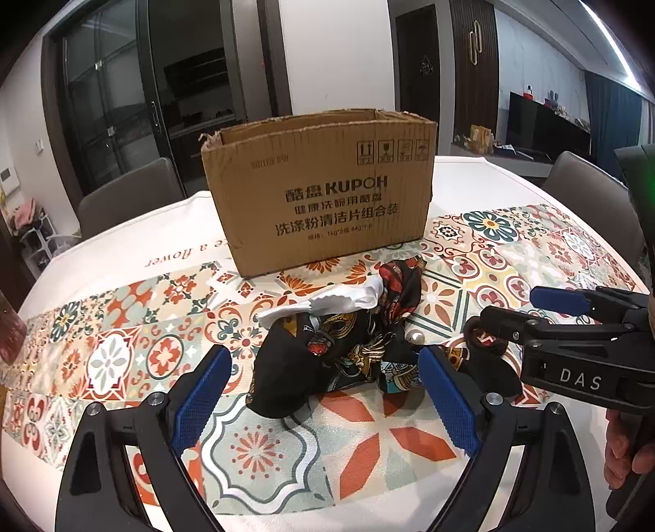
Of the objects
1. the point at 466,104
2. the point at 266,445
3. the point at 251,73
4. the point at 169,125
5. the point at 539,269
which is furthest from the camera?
the point at 169,125

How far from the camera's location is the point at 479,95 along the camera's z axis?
1.705 meters

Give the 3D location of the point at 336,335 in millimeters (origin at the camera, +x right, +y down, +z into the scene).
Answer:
(8, 37, 159)

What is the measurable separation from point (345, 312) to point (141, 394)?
0.204m

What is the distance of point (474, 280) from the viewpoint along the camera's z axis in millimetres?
242

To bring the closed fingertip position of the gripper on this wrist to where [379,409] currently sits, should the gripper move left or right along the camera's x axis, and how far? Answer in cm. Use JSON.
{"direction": "right", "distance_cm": 3.9}

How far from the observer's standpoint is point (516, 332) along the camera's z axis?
4.17 inches

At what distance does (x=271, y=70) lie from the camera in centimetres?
92.7

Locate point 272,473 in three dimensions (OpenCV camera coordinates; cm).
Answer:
(-3.5, 13.1, 12.9)

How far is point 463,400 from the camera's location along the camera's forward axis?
6.8 centimetres

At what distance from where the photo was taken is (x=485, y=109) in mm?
1816

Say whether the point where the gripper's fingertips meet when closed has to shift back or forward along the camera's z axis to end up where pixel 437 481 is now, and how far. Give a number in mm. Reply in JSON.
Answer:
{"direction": "back", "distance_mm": 18}

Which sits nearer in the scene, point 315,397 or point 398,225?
point 315,397

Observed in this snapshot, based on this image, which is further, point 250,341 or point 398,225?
point 398,225

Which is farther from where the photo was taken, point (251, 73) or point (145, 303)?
point (251, 73)

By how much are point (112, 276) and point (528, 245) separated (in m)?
0.665

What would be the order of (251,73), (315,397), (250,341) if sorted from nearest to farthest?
1. (315,397)
2. (250,341)
3. (251,73)

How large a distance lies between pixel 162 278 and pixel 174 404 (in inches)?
11.41

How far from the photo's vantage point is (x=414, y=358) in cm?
13.2

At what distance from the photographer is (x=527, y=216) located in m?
0.338

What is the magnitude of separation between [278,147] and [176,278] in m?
0.219

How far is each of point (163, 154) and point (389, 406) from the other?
157.2 cm

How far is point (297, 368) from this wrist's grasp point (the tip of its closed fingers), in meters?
0.028

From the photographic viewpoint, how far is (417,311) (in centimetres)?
22.1

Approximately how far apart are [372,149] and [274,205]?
4.10 inches

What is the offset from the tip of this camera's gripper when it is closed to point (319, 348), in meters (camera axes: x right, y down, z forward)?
(-0.003, 0.011, 0.027)

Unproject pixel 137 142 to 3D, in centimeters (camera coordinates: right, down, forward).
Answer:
(-218.1, -158.5, 199.6)
